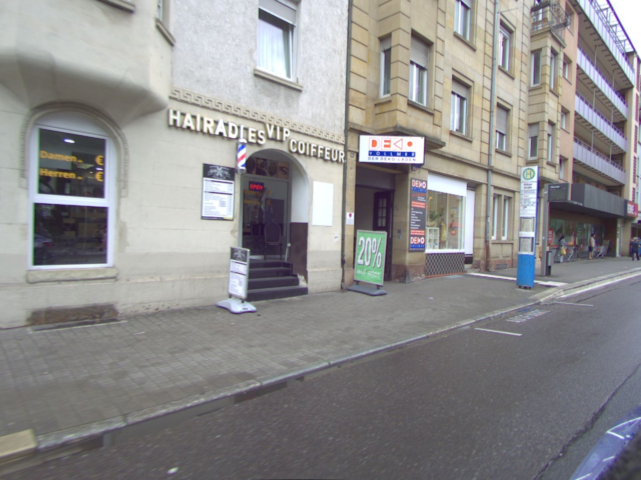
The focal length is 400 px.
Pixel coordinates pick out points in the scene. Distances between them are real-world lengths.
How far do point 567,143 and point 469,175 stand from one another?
1137 centimetres

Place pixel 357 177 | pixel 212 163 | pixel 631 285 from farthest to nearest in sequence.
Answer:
pixel 631 285 > pixel 357 177 > pixel 212 163

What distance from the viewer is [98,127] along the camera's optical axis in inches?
243

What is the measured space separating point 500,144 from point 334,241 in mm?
11254

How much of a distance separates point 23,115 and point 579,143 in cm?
2747

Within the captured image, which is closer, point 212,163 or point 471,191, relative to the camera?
point 212,163

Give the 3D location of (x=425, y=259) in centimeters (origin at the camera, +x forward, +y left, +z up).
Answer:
(1284, -331, -59)

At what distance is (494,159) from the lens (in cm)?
1616

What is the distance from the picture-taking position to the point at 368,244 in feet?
33.3

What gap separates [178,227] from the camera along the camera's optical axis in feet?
22.9

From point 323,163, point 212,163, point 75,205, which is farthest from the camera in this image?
point 323,163

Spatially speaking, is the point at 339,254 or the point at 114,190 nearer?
the point at 114,190

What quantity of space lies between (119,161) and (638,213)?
127 feet

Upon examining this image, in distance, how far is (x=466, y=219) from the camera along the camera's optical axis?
15107 mm

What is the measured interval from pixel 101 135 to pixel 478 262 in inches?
547

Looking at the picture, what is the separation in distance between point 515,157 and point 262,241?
12769mm

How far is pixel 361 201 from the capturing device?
531 inches

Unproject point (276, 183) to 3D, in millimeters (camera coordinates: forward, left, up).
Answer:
(11674, 1307, 1626)

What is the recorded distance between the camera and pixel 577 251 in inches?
1129

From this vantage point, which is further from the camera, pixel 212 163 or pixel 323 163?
pixel 323 163

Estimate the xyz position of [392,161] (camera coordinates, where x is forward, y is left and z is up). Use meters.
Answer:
(10.33, -1.85, 1.96)

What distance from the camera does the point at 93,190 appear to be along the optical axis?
244 inches

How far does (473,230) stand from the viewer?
1578 centimetres
